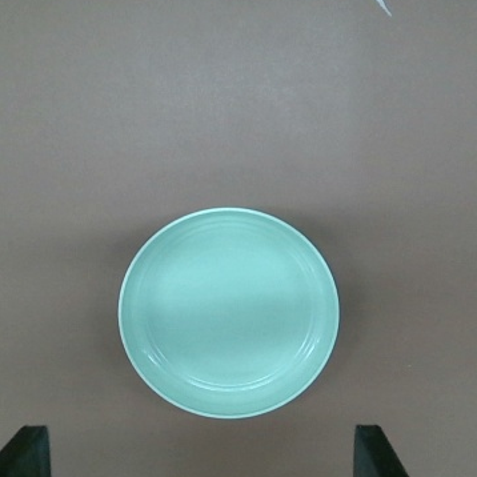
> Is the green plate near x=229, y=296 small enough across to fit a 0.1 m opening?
no
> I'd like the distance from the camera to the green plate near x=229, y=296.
48.1 cm.
